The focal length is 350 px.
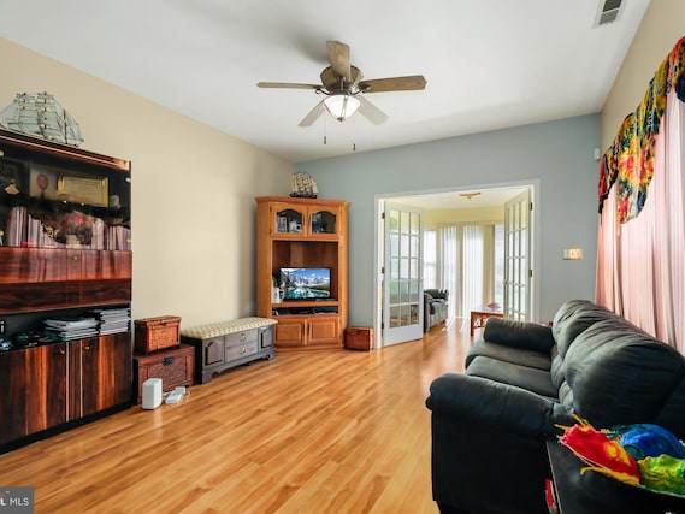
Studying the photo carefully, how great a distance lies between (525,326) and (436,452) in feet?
5.99

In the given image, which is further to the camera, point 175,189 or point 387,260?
point 387,260

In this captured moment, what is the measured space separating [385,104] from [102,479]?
12.0 feet

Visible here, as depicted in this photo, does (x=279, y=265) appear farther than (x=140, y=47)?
Yes

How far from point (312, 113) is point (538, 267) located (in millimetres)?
2986

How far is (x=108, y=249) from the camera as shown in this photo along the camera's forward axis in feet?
9.00

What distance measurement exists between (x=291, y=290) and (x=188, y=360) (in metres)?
1.77

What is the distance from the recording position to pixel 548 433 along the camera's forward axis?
146 cm

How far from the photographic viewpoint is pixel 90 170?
264 centimetres

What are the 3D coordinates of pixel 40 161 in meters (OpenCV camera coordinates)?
(-2.10, -0.66, 2.36)

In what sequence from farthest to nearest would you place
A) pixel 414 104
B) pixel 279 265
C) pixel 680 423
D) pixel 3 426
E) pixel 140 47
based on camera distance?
pixel 279 265, pixel 414 104, pixel 140 47, pixel 3 426, pixel 680 423

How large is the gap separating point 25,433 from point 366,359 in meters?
3.22

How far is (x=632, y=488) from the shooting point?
3.03 ft

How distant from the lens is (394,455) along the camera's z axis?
220 centimetres

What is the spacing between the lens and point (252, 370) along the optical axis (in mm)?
3867

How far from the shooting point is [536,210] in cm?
395

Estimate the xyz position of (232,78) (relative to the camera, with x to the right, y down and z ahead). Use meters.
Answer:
(-0.95, -1.55, 2.98)

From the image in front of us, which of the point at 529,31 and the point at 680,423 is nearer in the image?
the point at 680,423

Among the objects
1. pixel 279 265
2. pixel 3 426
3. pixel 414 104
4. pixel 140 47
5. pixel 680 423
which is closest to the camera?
pixel 680 423

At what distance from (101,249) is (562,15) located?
3663mm

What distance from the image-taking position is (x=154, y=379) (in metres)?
2.90

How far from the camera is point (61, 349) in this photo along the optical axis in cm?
240

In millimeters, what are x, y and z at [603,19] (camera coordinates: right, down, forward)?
(1667, -1515, 2239)
